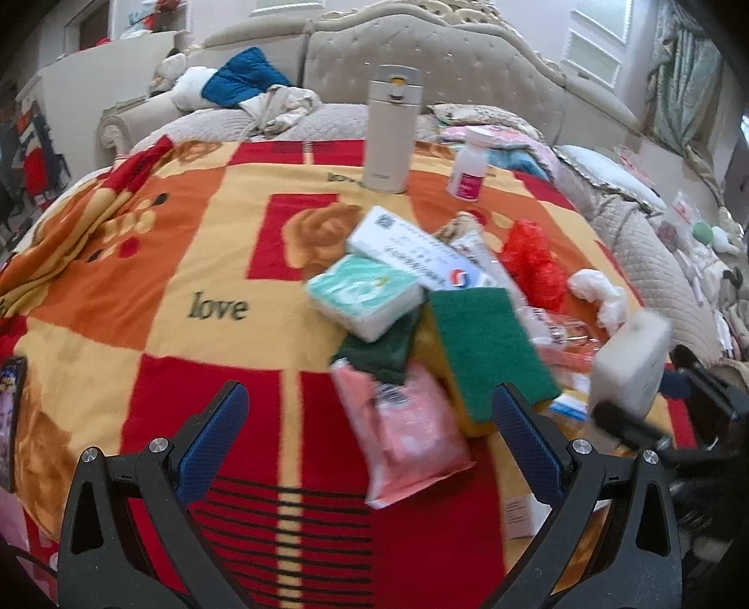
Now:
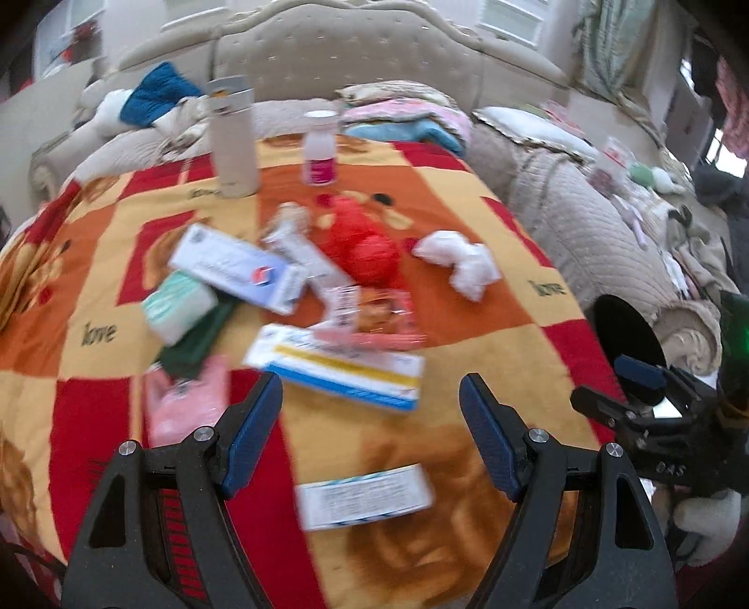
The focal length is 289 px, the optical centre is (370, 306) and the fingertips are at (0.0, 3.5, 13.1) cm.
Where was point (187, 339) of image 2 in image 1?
[386, 336]
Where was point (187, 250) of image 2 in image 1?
[370, 233]
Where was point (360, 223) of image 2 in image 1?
[544, 250]
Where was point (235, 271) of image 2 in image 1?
[430, 267]
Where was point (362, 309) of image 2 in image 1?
[567, 331]
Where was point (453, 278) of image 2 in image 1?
[600, 313]
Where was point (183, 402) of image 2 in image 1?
[407, 412]
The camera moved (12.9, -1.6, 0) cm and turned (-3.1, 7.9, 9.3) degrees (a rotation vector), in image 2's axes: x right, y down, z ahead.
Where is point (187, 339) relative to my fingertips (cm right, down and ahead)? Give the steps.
In image 1: (386, 336)
Lens distortion: too large to triangulate
Estimated depth ≈ 19.1 cm
Right of the camera ≈ -14.3 cm
Down from the camera ≈ 2.6 cm
From the fingertips = (right, down, depth) - fingertips = (-14.3, 2.6, 19.1) - (0.0, 3.5, 13.1) = (-14.3, -0.9, 6.0) cm
If I closed now, would that point be between the fingertips? no
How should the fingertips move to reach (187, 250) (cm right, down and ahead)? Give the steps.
In image 1: (370, 233)
Lens distortion: too large to triangulate
Estimated depth ≈ 22.2 cm
Right of the camera ≈ -16.7 cm
Down from the camera ≈ -5.1 cm
From the fingertips = (right, down, depth) - fingertips = (-16.7, -5.1, 22.2) - (0.0, 3.5, 13.1) = (-16.7, -8.6, 9.1) cm
If I closed now, would that point be between the fingertips? no
